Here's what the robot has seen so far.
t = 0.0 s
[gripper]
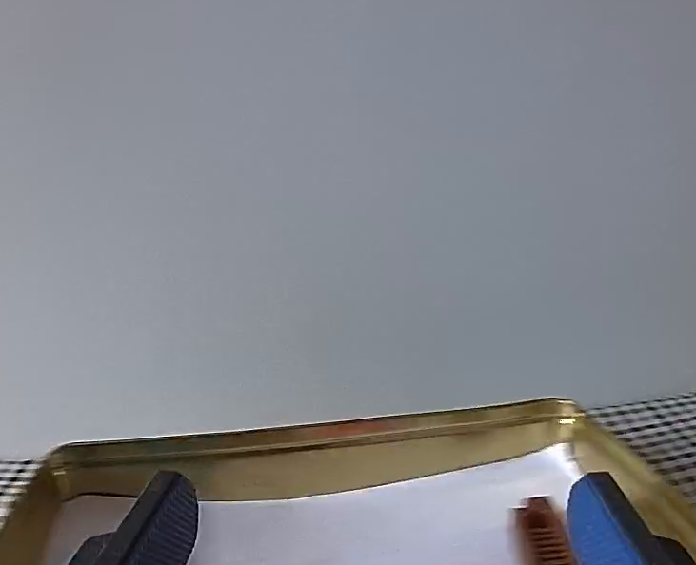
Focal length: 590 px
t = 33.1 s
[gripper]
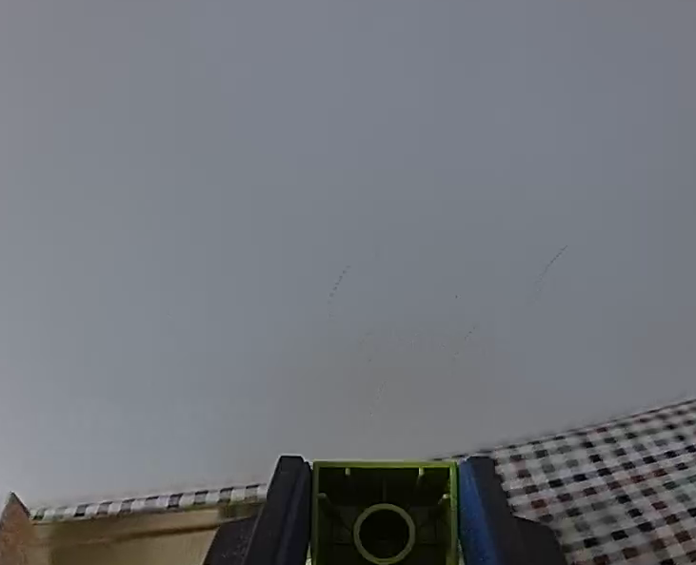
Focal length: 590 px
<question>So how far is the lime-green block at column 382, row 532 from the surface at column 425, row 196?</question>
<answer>Approx. 17.2cm.</answer>
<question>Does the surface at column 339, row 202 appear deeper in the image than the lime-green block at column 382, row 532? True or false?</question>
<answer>True.</answer>
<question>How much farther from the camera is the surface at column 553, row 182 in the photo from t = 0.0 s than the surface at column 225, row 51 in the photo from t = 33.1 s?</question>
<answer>12.8cm.</answer>
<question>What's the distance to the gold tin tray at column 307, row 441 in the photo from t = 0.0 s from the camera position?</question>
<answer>Approx. 29.4cm.</answer>
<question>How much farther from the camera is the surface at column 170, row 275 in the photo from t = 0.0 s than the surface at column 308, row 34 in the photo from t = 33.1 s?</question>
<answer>11.4cm.</answer>
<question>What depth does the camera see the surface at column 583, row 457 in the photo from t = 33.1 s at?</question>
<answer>Approx. 28.3cm.</answer>
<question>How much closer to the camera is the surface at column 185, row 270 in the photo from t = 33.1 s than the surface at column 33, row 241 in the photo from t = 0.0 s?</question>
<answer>7.5cm.</answer>
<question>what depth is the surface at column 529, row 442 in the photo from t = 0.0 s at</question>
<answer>Approx. 30.6cm.</answer>
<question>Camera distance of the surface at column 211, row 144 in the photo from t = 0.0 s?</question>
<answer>Approx. 33.1cm.</answer>
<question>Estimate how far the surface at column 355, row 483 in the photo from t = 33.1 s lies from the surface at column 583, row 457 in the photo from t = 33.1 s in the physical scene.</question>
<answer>Approx. 21.2cm.</answer>
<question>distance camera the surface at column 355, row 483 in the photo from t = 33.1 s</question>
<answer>Approx. 11.7cm.</answer>
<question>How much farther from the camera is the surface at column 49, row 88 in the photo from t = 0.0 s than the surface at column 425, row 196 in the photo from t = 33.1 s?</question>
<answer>5.4cm.</answer>
